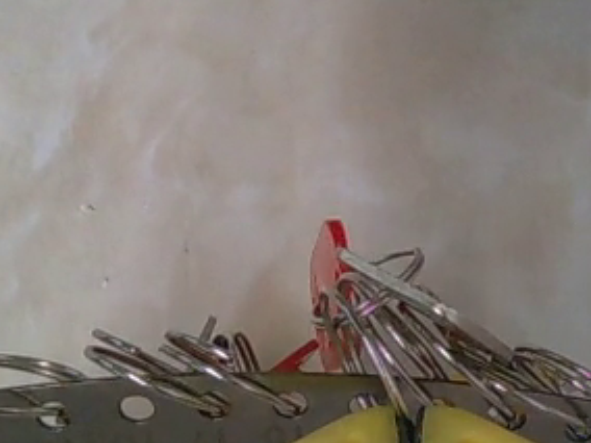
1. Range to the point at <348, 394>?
10.3 cm
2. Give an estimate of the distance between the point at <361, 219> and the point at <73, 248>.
6.3 cm
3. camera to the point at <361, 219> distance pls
19.0 cm
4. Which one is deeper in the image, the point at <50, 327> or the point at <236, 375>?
the point at <50, 327>
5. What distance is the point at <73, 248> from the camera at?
18.7 cm
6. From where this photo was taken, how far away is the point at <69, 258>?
18.6 cm
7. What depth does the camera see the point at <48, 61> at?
20.0 cm
